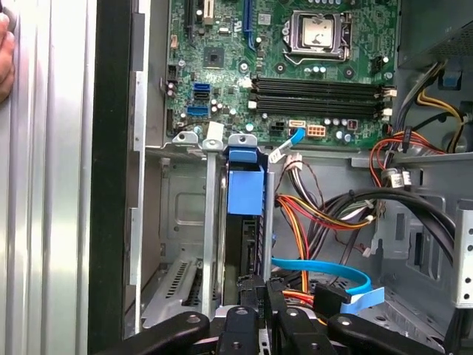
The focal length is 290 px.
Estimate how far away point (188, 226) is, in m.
0.334
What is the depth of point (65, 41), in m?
0.326
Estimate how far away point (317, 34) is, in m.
0.312
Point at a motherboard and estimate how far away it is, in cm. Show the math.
Position in the image: (264, 68)
Endpoints: (167, 68), (393, 75)
Apparent size = √((393 - 167)² + (75 - 68)²) = 226 px
Actual size ≈ 24.6 cm
Depth = focal length × actual size / apparent size = 290 × 24.6 / 226 = 31.6 cm
